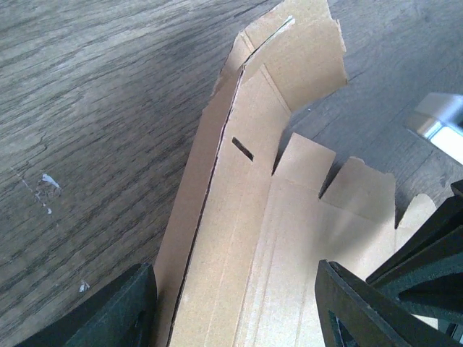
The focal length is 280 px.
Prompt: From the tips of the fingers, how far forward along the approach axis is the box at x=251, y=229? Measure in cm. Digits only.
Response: 9.1

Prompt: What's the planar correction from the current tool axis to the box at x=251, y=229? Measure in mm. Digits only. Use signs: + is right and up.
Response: [11, -45]

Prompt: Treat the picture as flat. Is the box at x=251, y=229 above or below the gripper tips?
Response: above

